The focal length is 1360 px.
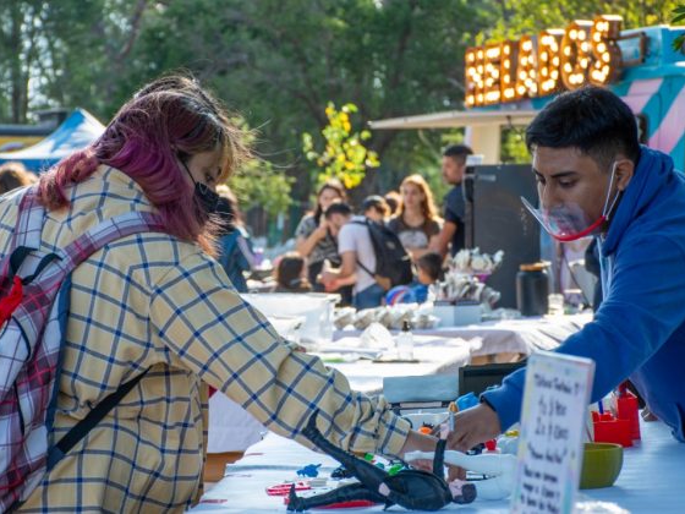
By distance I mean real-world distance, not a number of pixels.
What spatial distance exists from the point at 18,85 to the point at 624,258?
127ft

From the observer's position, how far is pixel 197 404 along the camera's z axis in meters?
2.93

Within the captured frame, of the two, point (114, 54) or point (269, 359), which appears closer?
point (269, 359)

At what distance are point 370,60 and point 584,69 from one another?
21493 mm

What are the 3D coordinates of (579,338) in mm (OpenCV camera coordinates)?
(480, 165, 2762)

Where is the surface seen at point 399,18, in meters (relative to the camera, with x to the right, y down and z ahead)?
(1.31, -5.48, 31.40)

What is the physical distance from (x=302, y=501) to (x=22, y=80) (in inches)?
1523

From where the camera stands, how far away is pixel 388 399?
394 centimetres

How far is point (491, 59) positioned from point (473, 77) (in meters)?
0.56

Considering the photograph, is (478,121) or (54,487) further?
(478,121)

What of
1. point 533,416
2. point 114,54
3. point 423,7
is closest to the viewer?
point 533,416

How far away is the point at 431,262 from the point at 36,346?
7252 millimetres

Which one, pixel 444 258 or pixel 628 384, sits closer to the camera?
pixel 628 384

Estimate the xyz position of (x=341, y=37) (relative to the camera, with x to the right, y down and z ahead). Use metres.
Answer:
(-0.01, -5.12, 31.77)

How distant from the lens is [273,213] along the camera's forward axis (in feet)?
100

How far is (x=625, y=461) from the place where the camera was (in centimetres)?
327

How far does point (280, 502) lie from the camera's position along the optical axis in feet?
9.72

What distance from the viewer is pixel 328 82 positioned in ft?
103

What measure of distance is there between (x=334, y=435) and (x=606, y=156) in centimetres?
89

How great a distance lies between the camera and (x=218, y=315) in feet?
8.82

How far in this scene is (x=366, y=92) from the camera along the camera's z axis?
31528mm

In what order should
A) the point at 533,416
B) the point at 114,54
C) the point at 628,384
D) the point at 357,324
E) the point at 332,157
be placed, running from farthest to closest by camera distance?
1. the point at 114,54
2. the point at 332,157
3. the point at 357,324
4. the point at 628,384
5. the point at 533,416

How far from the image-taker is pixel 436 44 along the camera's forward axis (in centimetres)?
3169
